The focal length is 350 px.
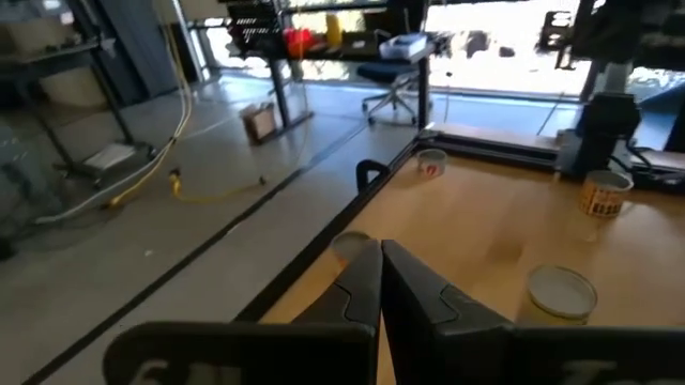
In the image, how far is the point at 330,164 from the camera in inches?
106.61

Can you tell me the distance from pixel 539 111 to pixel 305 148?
6.580ft

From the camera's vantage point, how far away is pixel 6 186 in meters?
2.630

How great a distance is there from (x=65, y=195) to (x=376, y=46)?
107.39 inches

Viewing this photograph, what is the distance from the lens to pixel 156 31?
175.33 inches

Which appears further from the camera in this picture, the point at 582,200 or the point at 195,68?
the point at 195,68

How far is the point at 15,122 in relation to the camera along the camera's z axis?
3504mm

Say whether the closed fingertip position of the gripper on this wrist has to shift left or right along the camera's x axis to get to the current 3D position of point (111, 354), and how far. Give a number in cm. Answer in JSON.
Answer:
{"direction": "left", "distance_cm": 3.5}

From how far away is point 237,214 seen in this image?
2.295 meters

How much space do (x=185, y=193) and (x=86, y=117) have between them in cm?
268.5

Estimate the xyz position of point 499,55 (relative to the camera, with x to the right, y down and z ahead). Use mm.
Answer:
(1389, -1276, 3110)

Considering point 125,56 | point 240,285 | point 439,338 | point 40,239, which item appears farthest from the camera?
point 125,56

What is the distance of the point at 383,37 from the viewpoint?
2090mm

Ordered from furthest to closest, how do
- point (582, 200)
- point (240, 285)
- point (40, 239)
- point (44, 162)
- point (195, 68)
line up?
point (195, 68)
point (44, 162)
point (40, 239)
point (240, 285)
point (582, 200)

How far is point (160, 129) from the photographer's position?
3.702 meters

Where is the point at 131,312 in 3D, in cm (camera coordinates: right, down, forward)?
(-106.1, 57.8, 169.6)

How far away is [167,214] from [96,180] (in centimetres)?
91.1

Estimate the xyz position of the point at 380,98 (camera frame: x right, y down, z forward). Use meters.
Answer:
(0.346, -0.964, 3.437)

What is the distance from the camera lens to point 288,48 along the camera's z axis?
2.365 metres

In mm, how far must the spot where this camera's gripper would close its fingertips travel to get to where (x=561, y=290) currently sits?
347

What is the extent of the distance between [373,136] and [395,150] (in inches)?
12.78

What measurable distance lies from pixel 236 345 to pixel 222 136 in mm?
3648

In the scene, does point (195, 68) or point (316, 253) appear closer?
point (316, 253)

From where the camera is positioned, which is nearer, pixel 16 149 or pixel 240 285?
pixel 240 285

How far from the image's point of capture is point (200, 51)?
470.8 centimetres

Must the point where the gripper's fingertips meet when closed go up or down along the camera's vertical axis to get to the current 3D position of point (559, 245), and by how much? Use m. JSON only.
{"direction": "down", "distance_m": 0.059}

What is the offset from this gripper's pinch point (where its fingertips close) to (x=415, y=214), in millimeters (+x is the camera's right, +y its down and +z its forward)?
(122, 16, 542)
